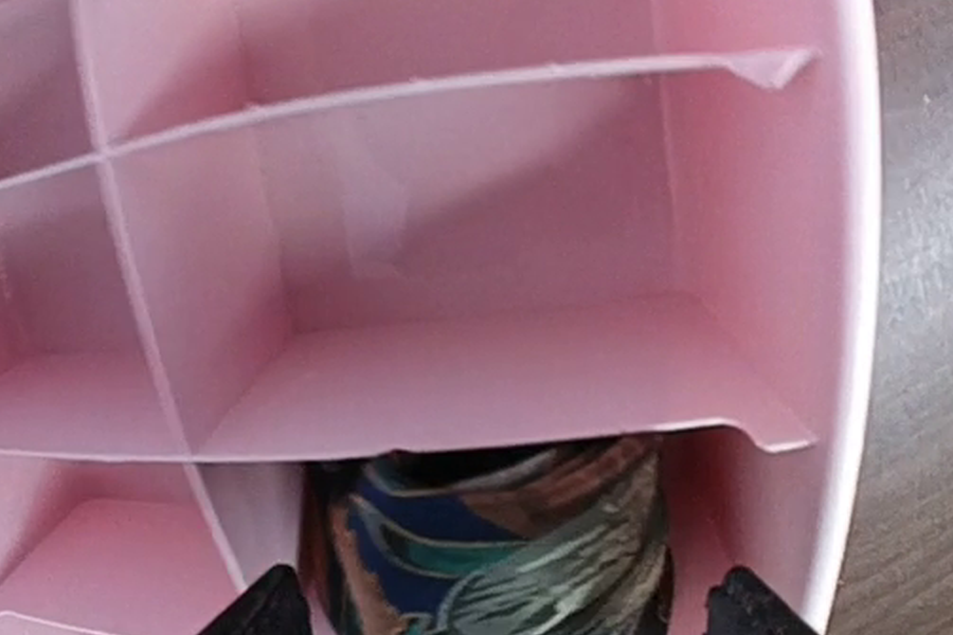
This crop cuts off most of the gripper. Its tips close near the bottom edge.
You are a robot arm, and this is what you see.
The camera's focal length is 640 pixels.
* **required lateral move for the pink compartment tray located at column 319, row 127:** left
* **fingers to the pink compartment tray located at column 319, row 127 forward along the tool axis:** 0.09 m
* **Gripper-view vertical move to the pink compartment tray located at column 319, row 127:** up
